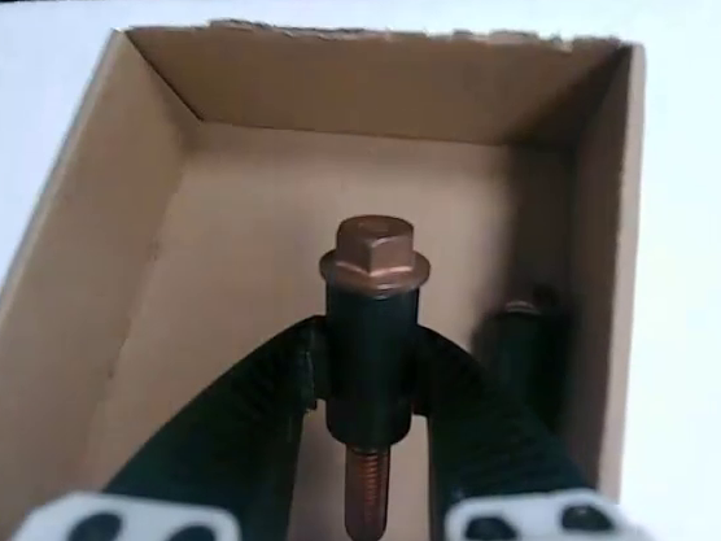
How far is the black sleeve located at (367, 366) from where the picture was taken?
The distance from the camera to the black sleeve located at (367, 366) comes out to 121mm.
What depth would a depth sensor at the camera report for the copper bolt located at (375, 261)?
In camera coordinates, the copper bolt located at (375, 261) has a depth of 114mm.
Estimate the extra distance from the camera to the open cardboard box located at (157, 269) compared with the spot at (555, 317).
The open cardboard box located at (157, 269) is more remote from the camera than the spot at (555, 317) by 55mm.
